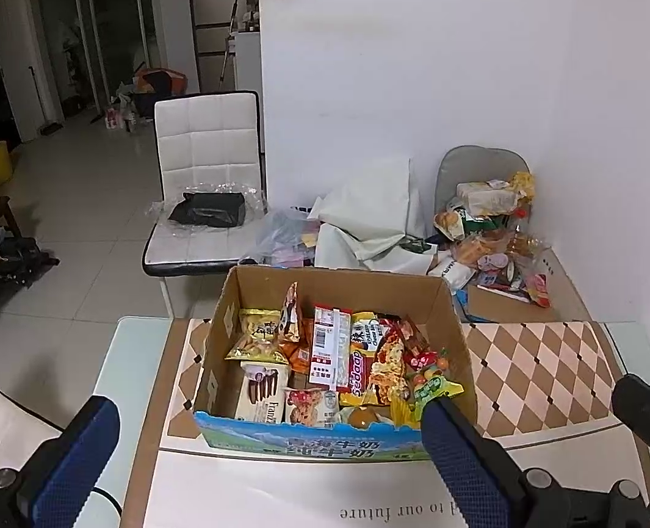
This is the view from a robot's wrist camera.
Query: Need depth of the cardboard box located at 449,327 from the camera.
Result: 52.3 cm
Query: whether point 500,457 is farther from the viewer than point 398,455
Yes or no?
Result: No
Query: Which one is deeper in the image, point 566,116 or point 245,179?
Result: Point 245,179
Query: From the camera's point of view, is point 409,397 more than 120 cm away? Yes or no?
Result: No
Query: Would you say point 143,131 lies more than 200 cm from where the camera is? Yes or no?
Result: Yes
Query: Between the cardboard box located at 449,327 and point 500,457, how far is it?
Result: 46.6 cm
